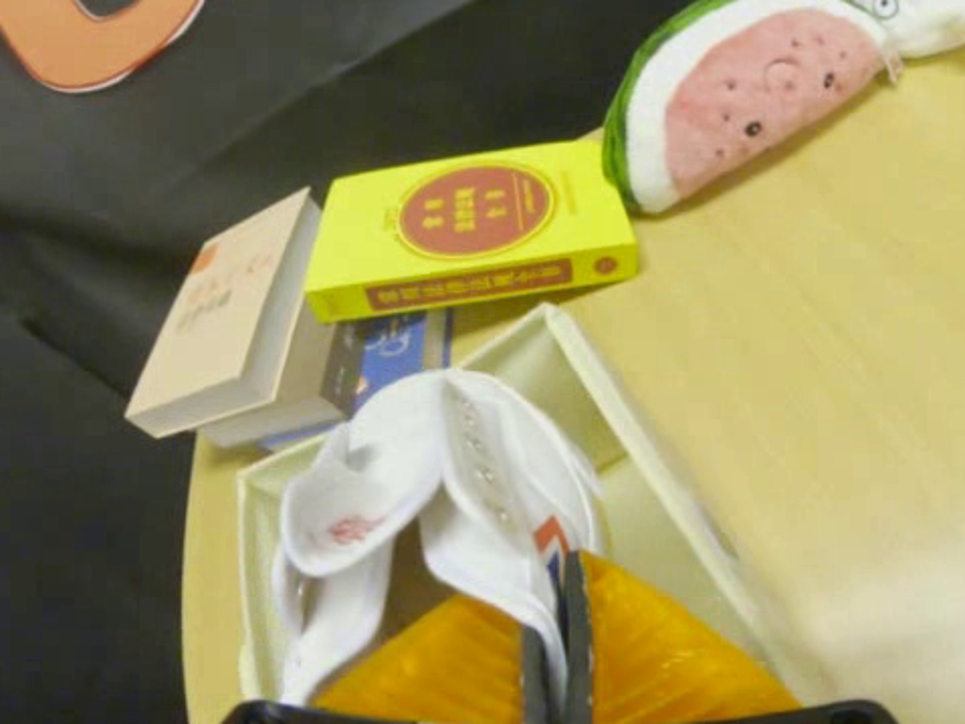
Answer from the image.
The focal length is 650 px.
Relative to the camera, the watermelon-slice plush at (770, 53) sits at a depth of 49.5 centimetres.
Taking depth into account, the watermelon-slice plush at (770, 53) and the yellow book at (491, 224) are 28.3 centimetres apart.
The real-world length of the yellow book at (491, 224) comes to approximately 26.5 centimetres.
